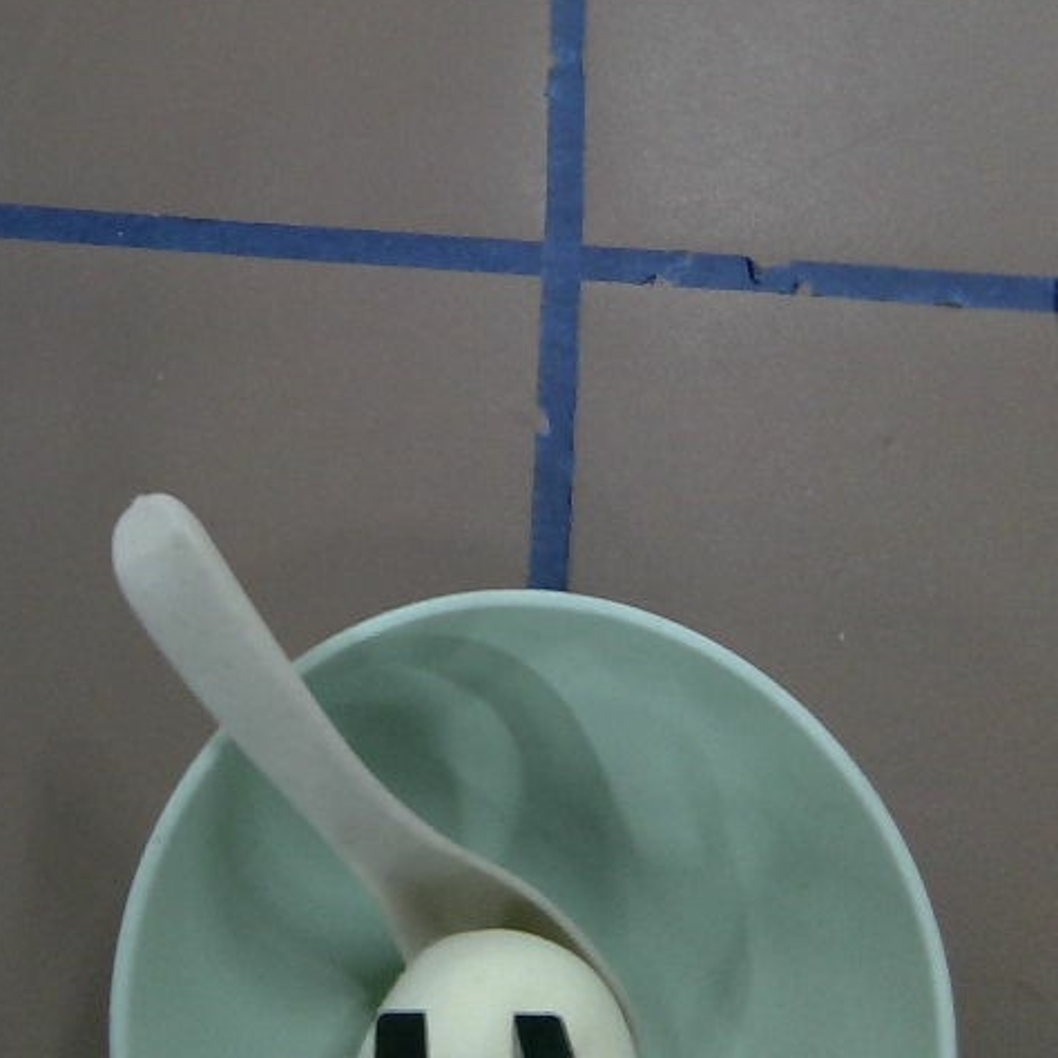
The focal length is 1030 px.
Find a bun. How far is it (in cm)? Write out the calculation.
Position in the image: (496, 980)
Edges: (389, 993), (608, 993)
Size in pixels = 608 - 389 = 219 px
Real size ~ 3.7 cm
Depth = focal length * real size / size in pixels = 1030 * 3.7 / 219 = 17.4 cm
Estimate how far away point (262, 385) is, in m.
0.254
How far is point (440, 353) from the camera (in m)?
0.255
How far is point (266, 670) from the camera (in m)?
0.183
